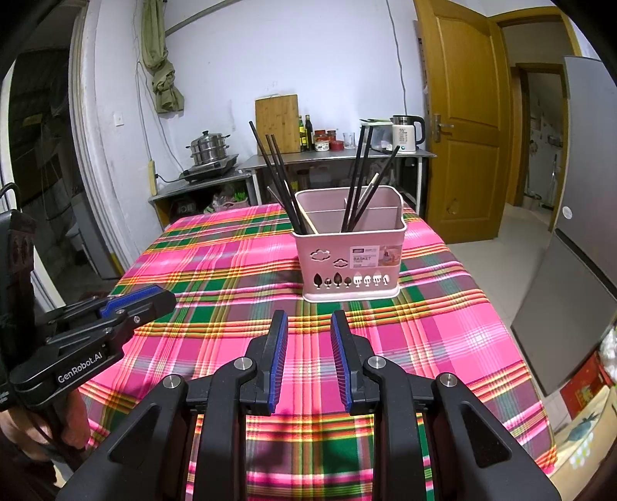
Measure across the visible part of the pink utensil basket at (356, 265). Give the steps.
True size ≈ 13.8 cm
Edge pixels: (296, 247), (403, 240)
Apparent size = √((403 − 296)² + (247 − 240)²) = 107 px
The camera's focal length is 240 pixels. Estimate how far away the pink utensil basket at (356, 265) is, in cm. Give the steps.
Depth = focal length × true size ÷ apparent size = 240 × 13.8 ÷ 107 = 31.0 cm
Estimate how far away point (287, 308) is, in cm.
34.0
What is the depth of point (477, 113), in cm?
108.3
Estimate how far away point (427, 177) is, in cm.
141.1
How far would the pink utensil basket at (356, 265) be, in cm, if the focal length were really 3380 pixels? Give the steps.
Depth = focal length × true size ÷ apparent size = 3380 × 13.8 ÷ 107 = 435.9 cm
